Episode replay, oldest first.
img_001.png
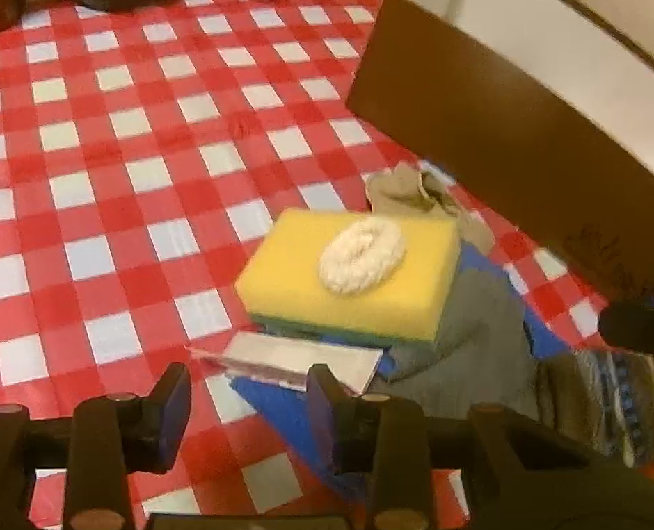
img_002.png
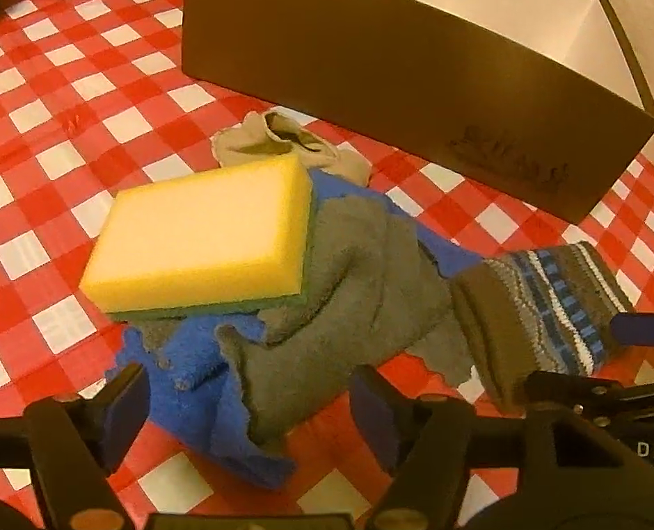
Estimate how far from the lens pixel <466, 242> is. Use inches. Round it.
About 13 in.
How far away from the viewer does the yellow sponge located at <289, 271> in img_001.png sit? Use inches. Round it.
About 11 in.
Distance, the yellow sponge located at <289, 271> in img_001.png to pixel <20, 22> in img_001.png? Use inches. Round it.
About 14 in.
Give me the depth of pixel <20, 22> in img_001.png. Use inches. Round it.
About 15 in.
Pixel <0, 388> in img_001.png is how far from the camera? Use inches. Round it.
About 9 in.
